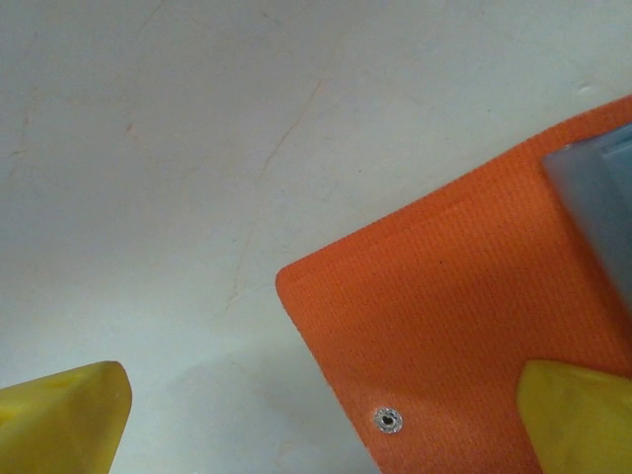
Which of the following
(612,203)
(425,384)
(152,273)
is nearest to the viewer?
(612,203)

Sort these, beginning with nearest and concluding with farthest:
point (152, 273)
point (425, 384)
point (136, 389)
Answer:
point (425, 384) → point (152, 273) → point (136, 389)

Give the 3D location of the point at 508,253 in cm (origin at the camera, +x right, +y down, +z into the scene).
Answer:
(4.3, 0.4, 8.6)

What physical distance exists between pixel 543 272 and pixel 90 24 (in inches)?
5.18

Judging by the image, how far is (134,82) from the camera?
0.106 meters

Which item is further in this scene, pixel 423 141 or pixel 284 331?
pixel 284 331

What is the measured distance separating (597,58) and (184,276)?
0.115 m

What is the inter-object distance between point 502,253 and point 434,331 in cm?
2.6

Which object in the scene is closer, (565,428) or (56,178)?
(565,428)

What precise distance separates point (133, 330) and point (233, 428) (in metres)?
0.049

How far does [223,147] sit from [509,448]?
0.108m

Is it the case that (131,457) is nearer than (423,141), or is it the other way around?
(423,141)

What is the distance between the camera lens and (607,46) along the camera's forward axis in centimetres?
6.9

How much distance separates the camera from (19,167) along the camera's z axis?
13.2 centimetres

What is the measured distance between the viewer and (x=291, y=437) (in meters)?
0.126

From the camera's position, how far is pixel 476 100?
0.079m

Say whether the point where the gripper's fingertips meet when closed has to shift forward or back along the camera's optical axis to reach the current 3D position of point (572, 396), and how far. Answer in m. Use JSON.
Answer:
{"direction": "back", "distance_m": 0.019}

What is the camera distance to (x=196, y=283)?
0.120 metres

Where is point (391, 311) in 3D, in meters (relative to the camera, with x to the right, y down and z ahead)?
(0.019, 0.019, 0.099)

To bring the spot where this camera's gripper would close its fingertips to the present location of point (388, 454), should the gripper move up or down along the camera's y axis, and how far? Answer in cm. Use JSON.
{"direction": "down", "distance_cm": 2.9}

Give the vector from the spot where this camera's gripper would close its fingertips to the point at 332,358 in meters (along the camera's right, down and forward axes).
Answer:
(0.003, 0.000, 0.017)

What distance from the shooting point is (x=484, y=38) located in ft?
0.247

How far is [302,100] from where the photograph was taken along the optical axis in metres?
0.091

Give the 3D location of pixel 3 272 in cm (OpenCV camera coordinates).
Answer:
(-12.5, 1.4, 15.4)

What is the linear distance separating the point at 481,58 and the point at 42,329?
18.0 cm

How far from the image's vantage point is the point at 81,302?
0.142 metres

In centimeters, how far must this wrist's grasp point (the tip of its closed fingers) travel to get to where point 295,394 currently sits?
3.0
